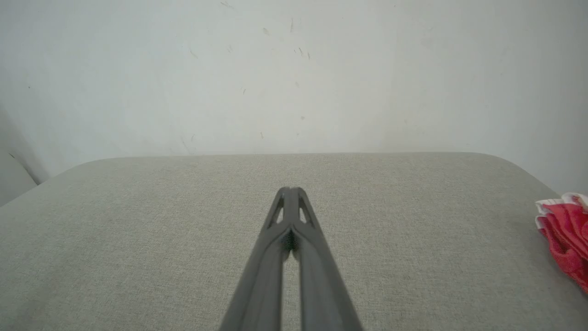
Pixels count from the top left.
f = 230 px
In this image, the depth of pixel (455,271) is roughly 22.5 cm.
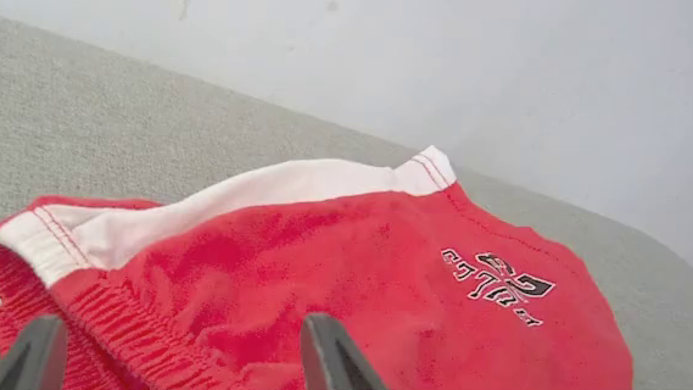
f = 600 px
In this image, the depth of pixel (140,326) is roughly 14.0 cm.
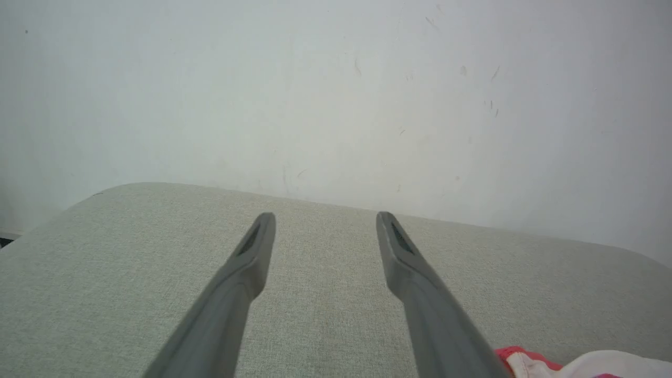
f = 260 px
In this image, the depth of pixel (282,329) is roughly 21.6 cm.
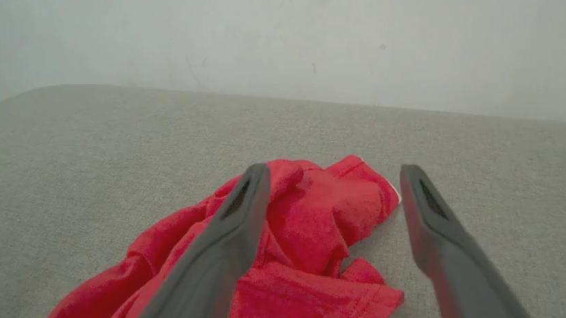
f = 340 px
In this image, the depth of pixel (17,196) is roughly 36.6 cm.
